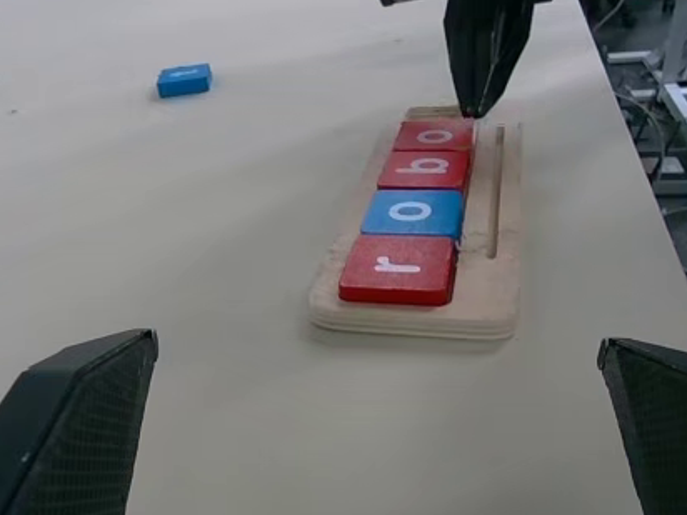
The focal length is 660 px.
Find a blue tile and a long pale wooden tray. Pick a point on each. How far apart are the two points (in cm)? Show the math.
Blue tile: at (422, 212), depth ≈ 21.9 cm
Long pale wooden tray: at (482, 310), depth ≈ 18.1 cm
Gap across the image ≈ 3.5 cm
Depth gap = 21.9 − 18.1 = 3.8 cm
Distance = √(gap across the image² + depth gap²) = √(3.5² + 3.8²) = 5.2 cm
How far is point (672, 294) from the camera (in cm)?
18.9
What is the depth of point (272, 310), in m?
0.204
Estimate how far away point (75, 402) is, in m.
0.071
